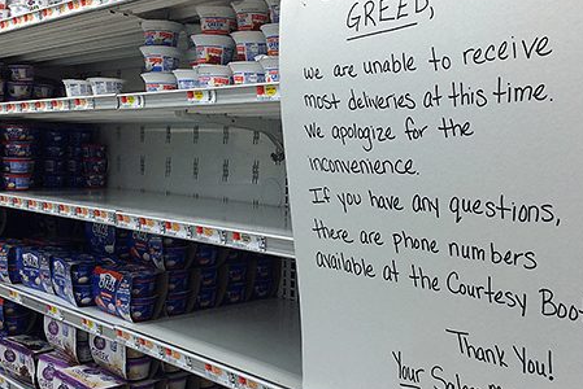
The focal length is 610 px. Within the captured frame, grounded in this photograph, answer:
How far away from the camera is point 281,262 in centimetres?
215

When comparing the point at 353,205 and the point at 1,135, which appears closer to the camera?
the point at 353,205

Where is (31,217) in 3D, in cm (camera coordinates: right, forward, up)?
(-121, 290, -11)

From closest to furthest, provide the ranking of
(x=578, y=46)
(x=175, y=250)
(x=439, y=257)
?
1. (x=578, y=46)
2. (x=439, y=257)
3. (x=175, y=250)

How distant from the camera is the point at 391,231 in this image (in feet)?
3.46

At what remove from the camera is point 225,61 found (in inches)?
62.9

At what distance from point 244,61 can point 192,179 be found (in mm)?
999

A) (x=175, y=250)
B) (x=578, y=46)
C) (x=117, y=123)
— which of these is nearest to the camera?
(x=578, y=46)

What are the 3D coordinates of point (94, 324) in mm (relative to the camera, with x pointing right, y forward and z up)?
(-608, 1913, -402)

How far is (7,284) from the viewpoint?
2419mm

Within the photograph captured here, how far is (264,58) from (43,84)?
1826 millimetres

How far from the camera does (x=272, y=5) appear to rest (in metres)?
1.43

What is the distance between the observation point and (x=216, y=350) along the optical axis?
5.24 ft

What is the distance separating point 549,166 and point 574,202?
6 cm

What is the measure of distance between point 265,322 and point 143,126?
1202 mm

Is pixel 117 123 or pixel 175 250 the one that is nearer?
pixel 175 250

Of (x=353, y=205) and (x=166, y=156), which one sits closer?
(x=353, y=205)

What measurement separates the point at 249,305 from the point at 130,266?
0.41 meters

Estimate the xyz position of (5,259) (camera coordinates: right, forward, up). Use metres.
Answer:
(-1.12, 2.44, -0.26)

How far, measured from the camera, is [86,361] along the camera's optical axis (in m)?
2.13

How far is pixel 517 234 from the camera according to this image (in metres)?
0.88

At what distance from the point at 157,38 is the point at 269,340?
91cm

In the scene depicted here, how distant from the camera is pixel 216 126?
2.28 metres
